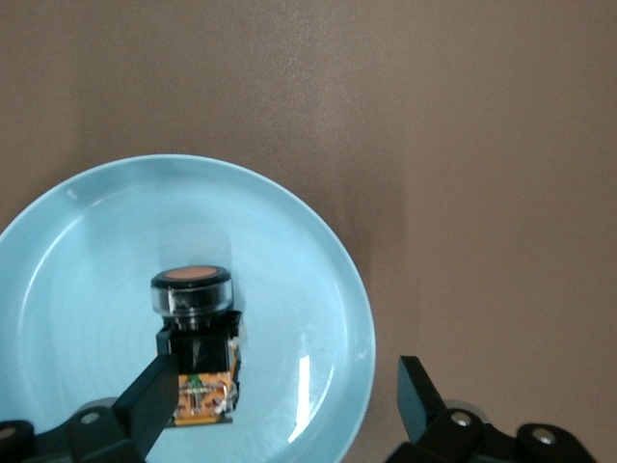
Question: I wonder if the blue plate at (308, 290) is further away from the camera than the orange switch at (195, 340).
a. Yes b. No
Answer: a.

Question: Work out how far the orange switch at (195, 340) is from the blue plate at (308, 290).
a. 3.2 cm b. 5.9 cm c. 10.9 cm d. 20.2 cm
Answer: b.

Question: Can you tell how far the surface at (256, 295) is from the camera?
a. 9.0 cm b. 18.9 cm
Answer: b.

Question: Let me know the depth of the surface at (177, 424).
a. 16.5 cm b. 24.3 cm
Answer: a.

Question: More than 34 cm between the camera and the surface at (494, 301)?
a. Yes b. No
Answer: b.

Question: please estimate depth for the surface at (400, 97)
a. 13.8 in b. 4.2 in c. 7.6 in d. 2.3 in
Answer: c.

